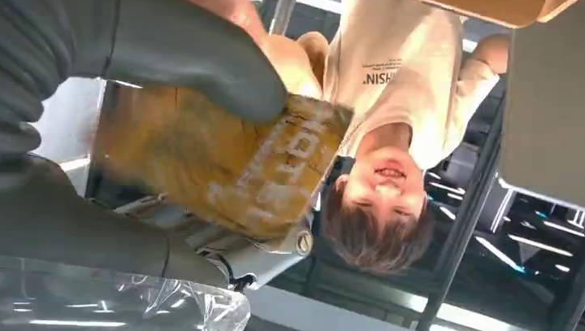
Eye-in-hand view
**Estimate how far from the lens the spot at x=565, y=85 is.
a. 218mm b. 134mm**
a

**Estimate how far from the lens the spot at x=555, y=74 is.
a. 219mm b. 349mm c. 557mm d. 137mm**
a

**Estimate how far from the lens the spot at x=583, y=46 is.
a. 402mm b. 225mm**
b

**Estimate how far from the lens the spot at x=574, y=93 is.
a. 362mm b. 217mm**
b

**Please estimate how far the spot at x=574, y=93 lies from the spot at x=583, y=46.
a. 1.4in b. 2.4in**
a

